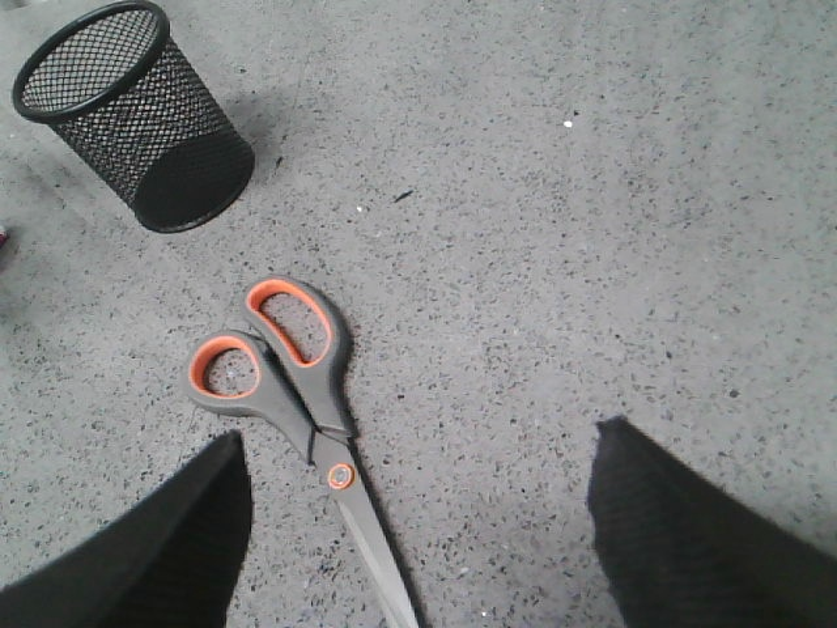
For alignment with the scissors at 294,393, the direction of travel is left.
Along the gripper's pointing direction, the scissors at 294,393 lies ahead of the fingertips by 6.4 inches.
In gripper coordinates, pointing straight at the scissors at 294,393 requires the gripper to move down.
